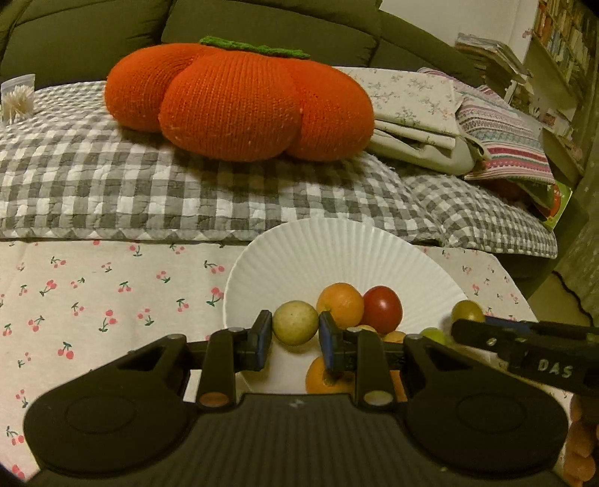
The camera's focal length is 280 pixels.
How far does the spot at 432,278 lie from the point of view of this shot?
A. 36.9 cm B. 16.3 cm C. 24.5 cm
C
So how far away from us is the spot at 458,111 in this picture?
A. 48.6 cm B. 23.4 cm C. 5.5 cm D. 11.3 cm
A
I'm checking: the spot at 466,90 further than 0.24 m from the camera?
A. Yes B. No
A
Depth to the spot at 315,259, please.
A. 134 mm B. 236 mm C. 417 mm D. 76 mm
B
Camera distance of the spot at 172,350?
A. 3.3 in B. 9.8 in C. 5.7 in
A
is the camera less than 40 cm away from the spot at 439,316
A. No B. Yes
B
